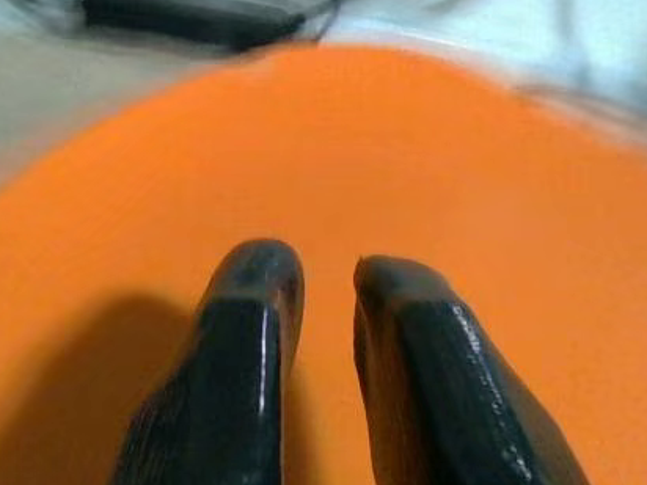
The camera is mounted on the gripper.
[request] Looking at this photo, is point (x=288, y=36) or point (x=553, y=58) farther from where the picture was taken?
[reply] point (x=553, y=58)
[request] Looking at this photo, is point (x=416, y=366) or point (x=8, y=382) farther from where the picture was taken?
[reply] point (x=8, y=382)
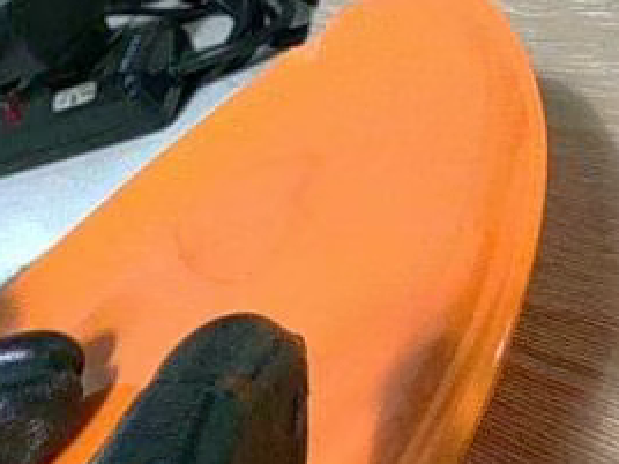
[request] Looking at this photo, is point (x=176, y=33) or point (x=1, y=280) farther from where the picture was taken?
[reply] point (x=176, y=33)
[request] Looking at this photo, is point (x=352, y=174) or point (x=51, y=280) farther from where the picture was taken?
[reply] point (x=51, y=280)
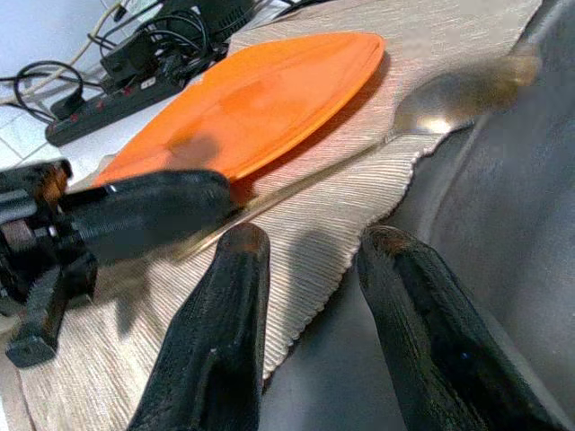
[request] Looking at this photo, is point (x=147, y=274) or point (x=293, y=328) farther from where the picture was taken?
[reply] point (x=147, y=274)
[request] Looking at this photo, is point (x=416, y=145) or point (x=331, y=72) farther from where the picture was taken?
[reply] point (x=331, y=72)
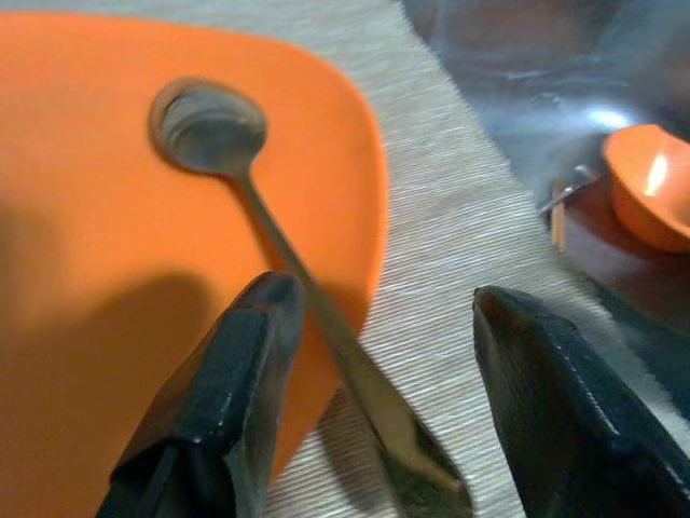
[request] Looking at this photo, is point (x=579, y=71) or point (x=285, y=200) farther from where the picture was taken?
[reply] point (x=579, y=71)
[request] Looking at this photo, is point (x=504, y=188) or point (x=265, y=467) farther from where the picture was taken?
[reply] point (x=504, y=188)
